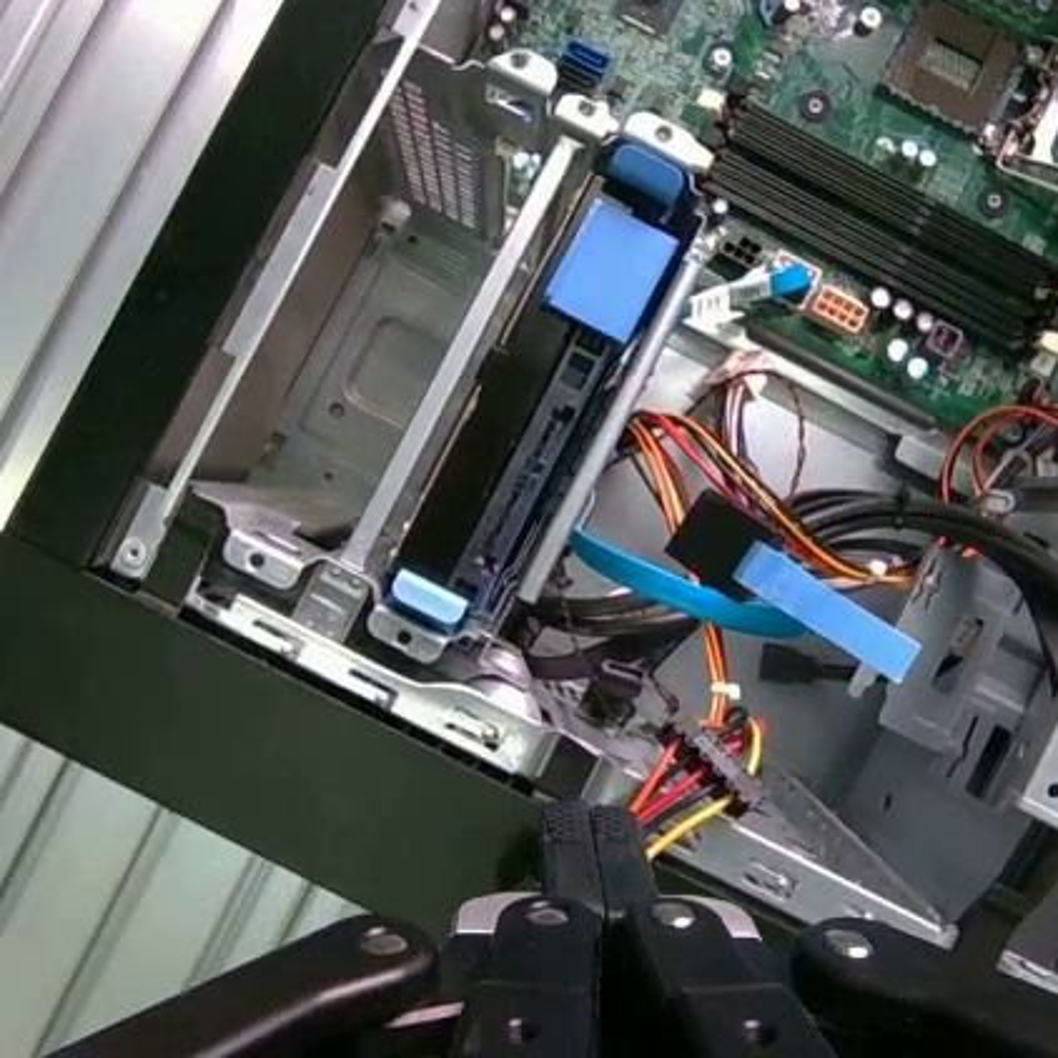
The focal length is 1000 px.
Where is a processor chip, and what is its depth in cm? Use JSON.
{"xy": [953, 61], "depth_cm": 36.5}
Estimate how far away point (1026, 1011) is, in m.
0.10
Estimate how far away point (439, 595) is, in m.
0.21
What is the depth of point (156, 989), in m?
0.37
